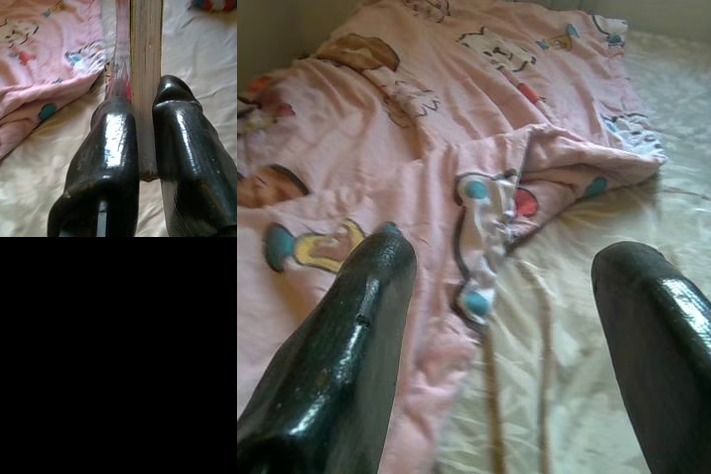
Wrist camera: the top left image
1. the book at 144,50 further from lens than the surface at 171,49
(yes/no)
no
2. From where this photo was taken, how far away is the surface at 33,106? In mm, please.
584 mm.
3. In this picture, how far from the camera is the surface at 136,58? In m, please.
About 0.08 m from the camera.
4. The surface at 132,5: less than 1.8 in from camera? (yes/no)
no
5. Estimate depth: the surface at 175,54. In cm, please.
I'd estimate 70 cm.
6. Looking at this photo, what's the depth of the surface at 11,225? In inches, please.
17 in, roughly.
